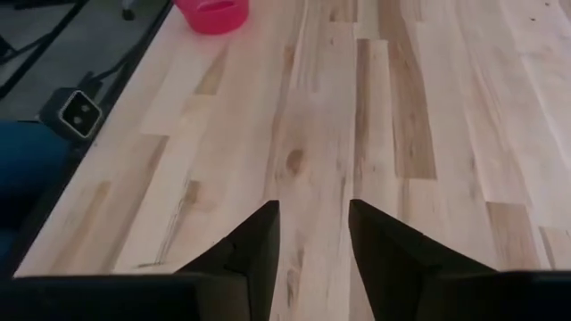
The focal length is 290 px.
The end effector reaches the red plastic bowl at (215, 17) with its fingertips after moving 12.5cm left, 10.8cm up and 38.4cm forward.
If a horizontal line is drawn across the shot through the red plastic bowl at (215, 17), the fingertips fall below it.
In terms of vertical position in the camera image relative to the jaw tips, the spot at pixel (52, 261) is further down.
